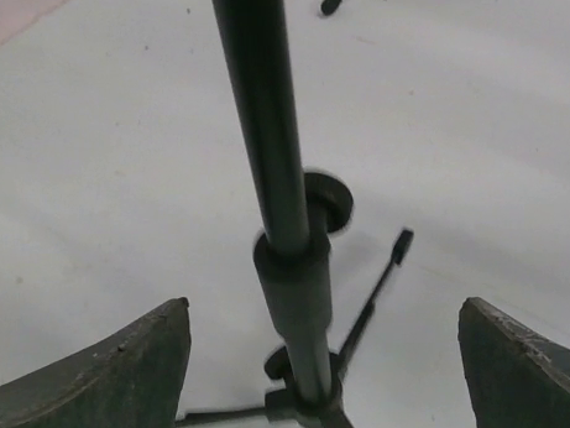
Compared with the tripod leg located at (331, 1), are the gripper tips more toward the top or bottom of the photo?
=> bottom
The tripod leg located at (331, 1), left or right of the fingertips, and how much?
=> right 0.4 cm
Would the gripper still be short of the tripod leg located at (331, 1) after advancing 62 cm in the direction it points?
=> no
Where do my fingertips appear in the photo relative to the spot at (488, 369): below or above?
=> above
